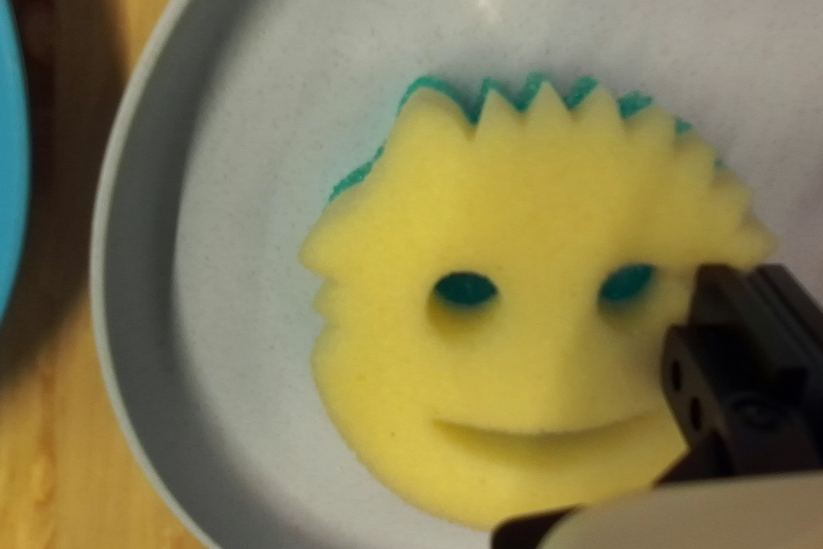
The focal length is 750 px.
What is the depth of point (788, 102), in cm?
19.4
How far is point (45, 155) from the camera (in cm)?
16.2
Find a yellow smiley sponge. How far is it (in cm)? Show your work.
Position in the image: (512, 241)
Opposite edges: (422, 508), (606, 90)
Apparent span = √((606 − 422)² + (508 − 90)²) = 457 px
True span ≈ 9.7 cm
Distance from the camera = focal length × true span ÷ apparent span = 750 × 9.7 ÷ 457 = 15.9 cm
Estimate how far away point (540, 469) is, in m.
0.170
